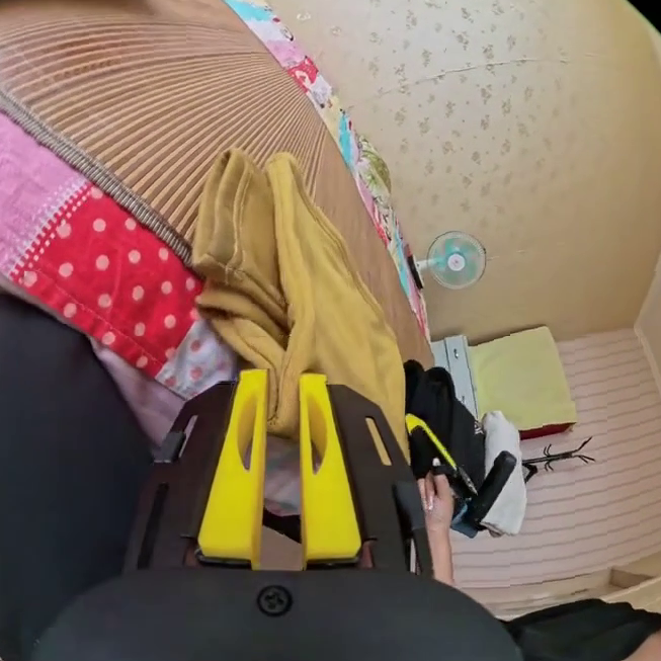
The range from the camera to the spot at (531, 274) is 234.9 cm.
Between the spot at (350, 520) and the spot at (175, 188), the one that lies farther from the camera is the spot at (175, 188).
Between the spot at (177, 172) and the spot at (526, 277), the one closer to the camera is the spot at (177, 172).
